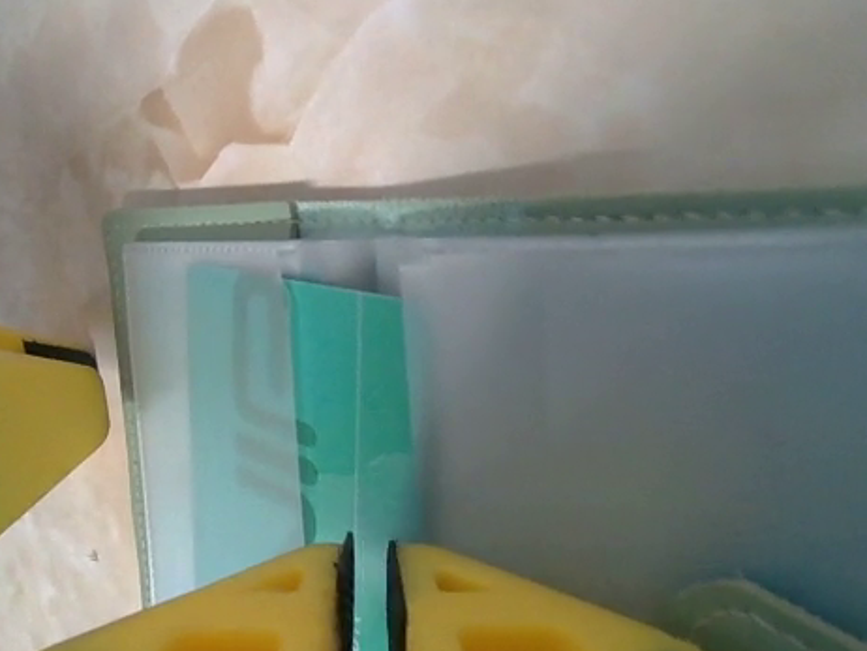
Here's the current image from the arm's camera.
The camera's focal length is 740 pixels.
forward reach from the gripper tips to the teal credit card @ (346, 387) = 1.4cm
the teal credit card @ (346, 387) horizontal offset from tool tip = Left: 0.3cm
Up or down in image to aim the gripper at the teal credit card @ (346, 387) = Up
